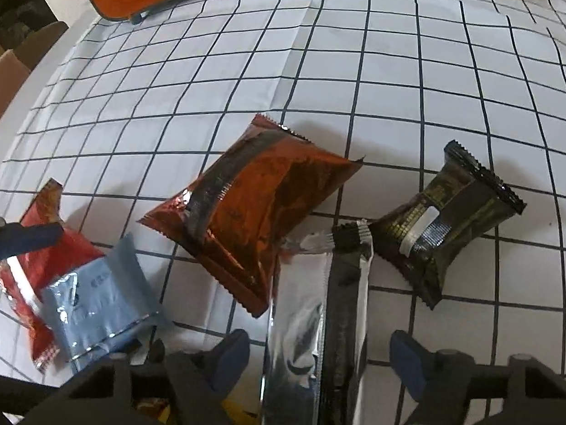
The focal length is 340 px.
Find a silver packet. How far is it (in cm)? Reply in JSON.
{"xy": [311, 388], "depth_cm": 14.1}
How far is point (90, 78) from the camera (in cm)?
28.0
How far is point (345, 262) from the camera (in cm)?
16.0
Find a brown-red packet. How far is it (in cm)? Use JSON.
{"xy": [232, 217], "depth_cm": 14.7}
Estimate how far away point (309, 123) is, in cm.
21.6
